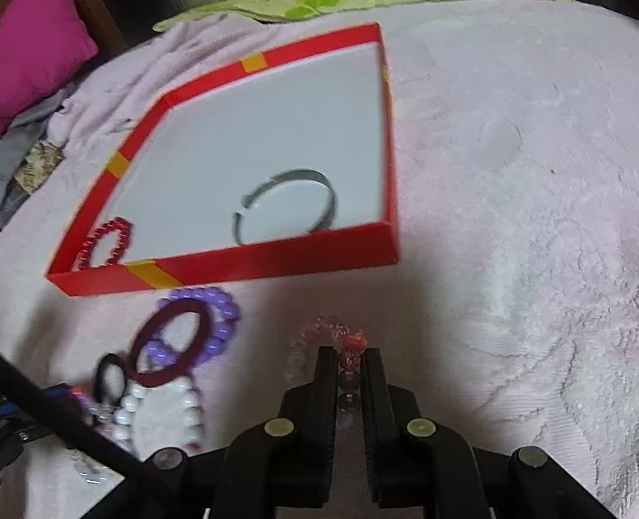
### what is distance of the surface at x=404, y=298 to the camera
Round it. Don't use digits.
Sixteen centimetres.

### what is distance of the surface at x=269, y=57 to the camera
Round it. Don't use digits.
Thirty-four centimetres.

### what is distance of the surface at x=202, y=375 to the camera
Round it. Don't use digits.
Seventeen centimetres.

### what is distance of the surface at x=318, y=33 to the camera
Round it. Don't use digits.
Forty-four centimetres.

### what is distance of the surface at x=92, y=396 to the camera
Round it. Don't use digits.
Eighteen centimetres.

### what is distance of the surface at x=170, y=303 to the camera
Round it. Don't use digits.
Nineteen centimetres.

